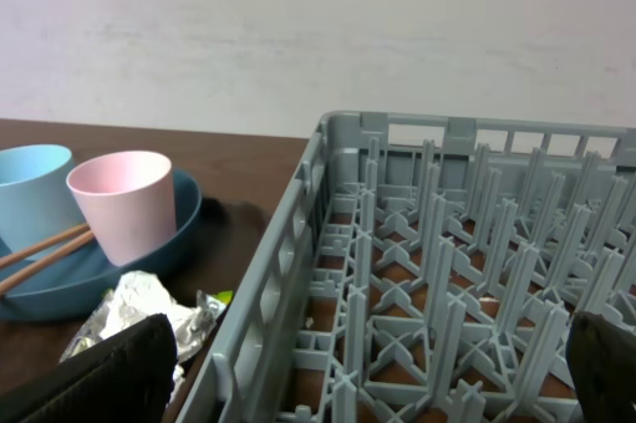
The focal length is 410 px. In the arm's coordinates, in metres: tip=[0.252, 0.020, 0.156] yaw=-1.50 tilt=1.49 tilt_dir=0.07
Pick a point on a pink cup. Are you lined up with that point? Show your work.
Pink cup: at (121, 176)
Spot straight below the gripper: below the image
Gap right in the image ≈ -0.205 m
Gap up in the image ≈ 0.241 m
Image right, in the arm's axes = (cos(yaw), sin(yaw)) = (cos(-1.50), sin(-1.50)) = (0.071, -0.997)
Image up, in the arm's axes = (-sin(yaw), cos(yaw)) = (0.997, 0.071)
Move = gap right * image right + gap up * image up = -0.205 * (0.071, -0.997) + 0.241 * (0.997, 0.071) = (0.226, 0.221) m
New position = tip + move = (0.252, 0.020) + (0.226, 0.221) = (0.478, 0.241) m
Distance to move = sqrt(0.226^2 + 0.221^2) = 0.316 m
Lined up (within 0.02 m)? 0.316 >= 0.02, so no
